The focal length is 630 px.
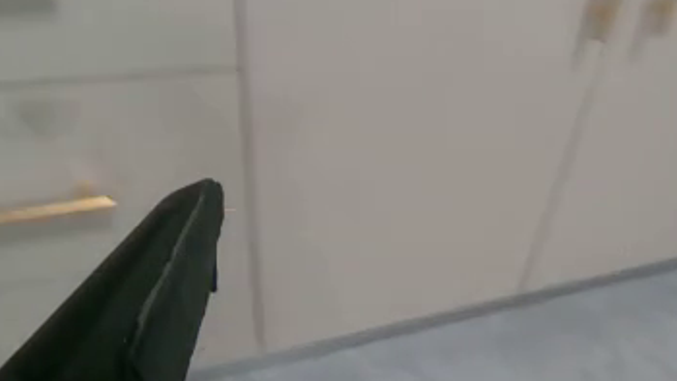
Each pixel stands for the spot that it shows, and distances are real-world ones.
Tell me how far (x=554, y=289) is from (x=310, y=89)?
2.244ft

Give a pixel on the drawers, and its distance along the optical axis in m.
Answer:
(18,84), 0.561 m

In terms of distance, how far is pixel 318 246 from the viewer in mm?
814

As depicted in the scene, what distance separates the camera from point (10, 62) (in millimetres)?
547

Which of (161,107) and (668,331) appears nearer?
(161,107)

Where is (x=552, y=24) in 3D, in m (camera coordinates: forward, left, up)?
(0.680, -0.236, 0.184)

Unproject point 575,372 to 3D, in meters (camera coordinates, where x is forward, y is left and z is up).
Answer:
(1.042, -0.411, -0.316)

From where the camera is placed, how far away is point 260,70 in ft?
2.028

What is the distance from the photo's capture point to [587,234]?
999 mm

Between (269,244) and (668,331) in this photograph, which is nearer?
(269,244)

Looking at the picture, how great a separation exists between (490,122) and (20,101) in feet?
1.600

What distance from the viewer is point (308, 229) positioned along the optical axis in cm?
78.7

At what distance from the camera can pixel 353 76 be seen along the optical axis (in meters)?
0.655

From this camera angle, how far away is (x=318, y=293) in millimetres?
882

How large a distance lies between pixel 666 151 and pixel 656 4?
295 millimetres

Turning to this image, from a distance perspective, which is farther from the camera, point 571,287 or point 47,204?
point 571,287

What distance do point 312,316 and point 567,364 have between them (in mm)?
472

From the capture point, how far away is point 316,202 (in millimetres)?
760
